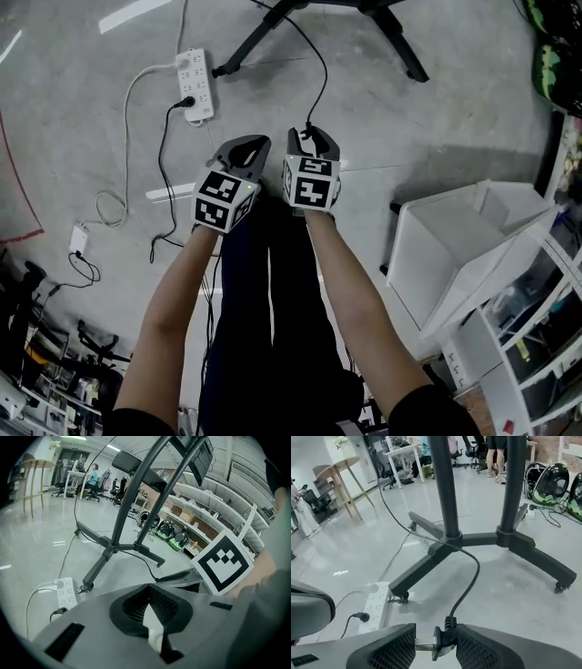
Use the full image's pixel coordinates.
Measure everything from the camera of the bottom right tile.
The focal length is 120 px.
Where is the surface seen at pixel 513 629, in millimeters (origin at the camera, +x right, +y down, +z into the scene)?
(232, 223, 264)

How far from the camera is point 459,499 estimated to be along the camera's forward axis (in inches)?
43.27

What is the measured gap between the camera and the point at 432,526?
1.710 ft

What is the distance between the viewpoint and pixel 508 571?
416 millimetres

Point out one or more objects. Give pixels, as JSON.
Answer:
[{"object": "cable", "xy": [475, 576]}]

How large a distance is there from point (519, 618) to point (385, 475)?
137.82 inches

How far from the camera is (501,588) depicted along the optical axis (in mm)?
372

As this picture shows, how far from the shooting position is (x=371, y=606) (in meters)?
0.377

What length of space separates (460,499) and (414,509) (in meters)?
0.462

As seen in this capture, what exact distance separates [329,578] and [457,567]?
2.673 feet

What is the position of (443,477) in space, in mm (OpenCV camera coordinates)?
(18, -200, 288)

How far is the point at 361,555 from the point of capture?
70.3cm

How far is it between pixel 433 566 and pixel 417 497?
1.336 m

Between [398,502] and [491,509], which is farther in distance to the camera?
[398,502]

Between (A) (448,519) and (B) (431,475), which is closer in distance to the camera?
(A) (448,519)

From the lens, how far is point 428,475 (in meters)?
2.596

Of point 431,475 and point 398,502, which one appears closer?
point 398,502

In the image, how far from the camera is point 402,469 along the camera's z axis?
252.7 cm
